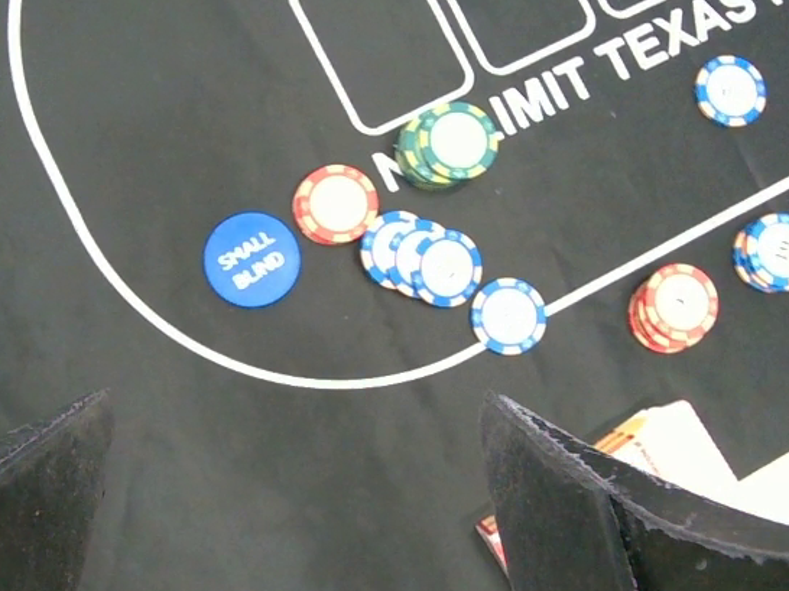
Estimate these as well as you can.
Question: Find the depth of the blue-rimmed chip at (509, 318).
1: 0.722 metres 2: 0.483 metres 3: 0.217 metres 4: 0.324 metres
Answer: 4

Question: How wide is the blue-rimmed chip at (509, 318), for grasping purposes?
1: 0.040 metres 2: 0.077 metres 3: 0.021 metres
Answer: 1

